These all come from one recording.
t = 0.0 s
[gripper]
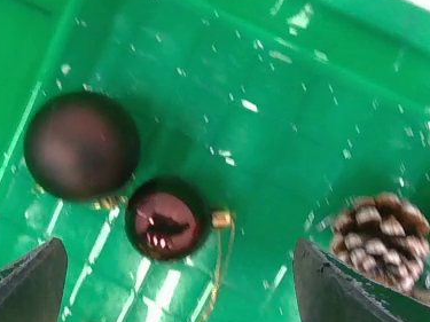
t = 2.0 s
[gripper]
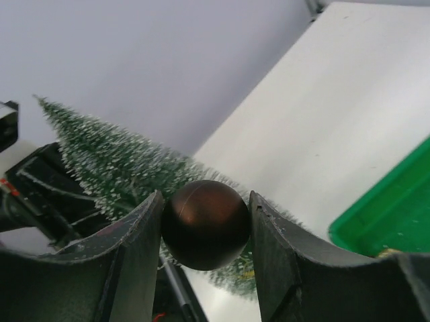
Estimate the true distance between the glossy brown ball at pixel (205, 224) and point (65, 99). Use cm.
Around 57.3 cm, point to point.
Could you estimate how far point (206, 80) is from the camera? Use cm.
Around 69.3 cm.
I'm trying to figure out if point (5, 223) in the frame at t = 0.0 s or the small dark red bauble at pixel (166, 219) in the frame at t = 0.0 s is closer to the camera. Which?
Pretty sure it's the small dark red bauble at pixel (166, 219) in the frame at t = 0.0 s.
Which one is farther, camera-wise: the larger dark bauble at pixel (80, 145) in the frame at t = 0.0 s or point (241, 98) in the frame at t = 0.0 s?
Point (241, 98) in the frame at t = 0.0 s.
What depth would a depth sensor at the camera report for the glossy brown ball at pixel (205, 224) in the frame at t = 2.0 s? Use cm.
That's 12.0 cm.
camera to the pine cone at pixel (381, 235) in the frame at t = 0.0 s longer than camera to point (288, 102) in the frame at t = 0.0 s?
no
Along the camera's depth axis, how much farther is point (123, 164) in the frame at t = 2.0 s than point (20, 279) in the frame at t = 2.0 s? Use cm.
Roughly 18.9 cm farther from the camera.
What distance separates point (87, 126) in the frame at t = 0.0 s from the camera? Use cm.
About 16.7 cm.
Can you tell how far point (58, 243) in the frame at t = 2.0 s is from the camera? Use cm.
The depth is 27.4 cm.
